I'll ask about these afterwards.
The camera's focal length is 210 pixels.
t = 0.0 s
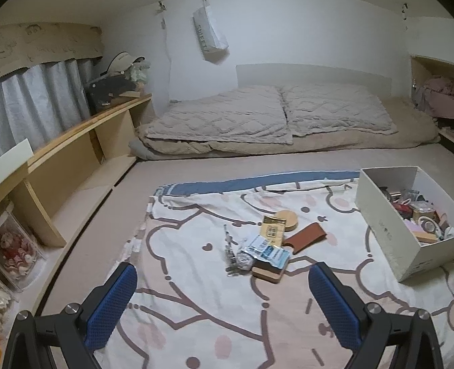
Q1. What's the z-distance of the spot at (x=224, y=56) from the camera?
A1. The distance between the lens and the spot at (x=224, y=56) is 107.7 centimeters.

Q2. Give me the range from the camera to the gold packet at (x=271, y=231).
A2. Along the camera's viewing axis, the gold packet at (x=271, y=231) is 44.7 centimeters out.

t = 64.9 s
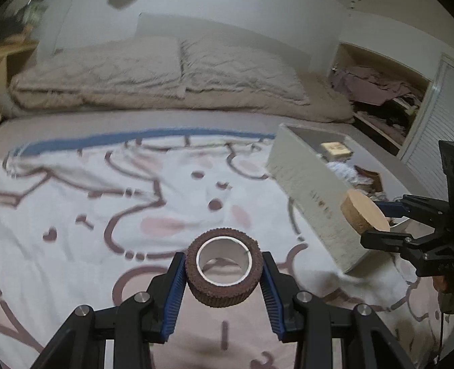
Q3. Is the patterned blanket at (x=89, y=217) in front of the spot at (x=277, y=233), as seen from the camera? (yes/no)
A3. Yes

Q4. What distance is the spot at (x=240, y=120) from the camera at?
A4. The spot at (x=240, y=120) has a depth from the camera of 75.1 centimeters.

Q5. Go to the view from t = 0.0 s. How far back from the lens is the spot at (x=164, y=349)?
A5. The camera is separated from the spot at (x=164, y=349) by 25.1 centimeters.

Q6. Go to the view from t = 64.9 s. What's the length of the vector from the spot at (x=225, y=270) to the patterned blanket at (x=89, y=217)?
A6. The estimated distance from the patterned blanket at (x=89, y=217) to the spot at (x=225, y=270) is 21.5 centimeters.

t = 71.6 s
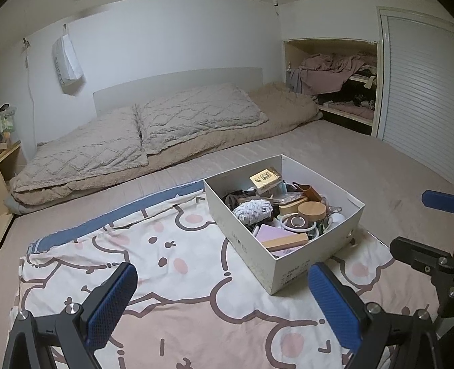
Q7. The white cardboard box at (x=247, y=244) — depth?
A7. The z-distance from the camera to the white cardboard box at (x=247, y=244) is 37.8 centimeters.

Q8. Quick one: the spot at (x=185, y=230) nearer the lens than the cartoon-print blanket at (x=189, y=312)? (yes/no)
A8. No

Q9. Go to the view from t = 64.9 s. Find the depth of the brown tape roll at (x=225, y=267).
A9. From where the picture was taken, the brown tape roll at (x=225, y=267) is about 24.9 centimeters away.

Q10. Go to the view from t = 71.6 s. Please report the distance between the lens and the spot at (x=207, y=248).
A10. The image puts the spot at (x=207, y=248) at a depth of 46.5 centimeters.

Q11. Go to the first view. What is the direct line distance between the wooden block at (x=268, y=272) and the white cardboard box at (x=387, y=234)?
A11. The wooden block at (x=268, y=272) and the white cardboard box at (x=387, y=234) are 29.6 centimeters apart.

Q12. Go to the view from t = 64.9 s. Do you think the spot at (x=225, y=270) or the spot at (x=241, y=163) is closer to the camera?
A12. Looking at the spot at (x=225, y=270) and the spot at (x=241, y=163), the camera sits closer to the spot at (x=225, y=270).

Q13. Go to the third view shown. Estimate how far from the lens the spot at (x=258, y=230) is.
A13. The camera is separated from the spot at (x=258, y=230) by 40.5 centimeters.

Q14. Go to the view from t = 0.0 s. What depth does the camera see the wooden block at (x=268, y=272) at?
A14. The wooden block at (x=268, y=272) appears at a camera distance of 38.2 centimeters.

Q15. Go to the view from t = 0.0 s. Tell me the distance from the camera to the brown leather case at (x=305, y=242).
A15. Seen from the camera, the brown leather case at (x=305, y=242) lies at a depth of 43.7 centimeters.

